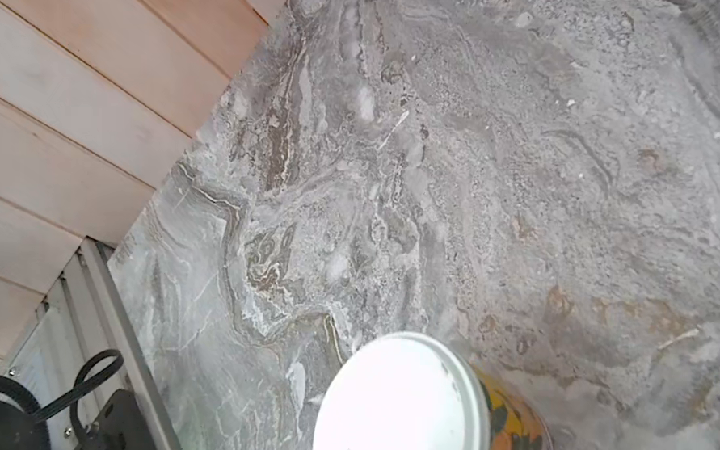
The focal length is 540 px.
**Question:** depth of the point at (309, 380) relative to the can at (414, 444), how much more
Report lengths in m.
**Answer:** 0.139

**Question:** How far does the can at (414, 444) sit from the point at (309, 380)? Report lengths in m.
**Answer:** 0.148

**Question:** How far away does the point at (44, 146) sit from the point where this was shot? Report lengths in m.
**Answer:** 0.527

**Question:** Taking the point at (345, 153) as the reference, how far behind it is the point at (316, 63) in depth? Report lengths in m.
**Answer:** 0.068

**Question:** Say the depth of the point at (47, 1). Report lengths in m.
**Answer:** 0.486

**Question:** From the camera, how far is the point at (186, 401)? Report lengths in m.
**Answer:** 0.364

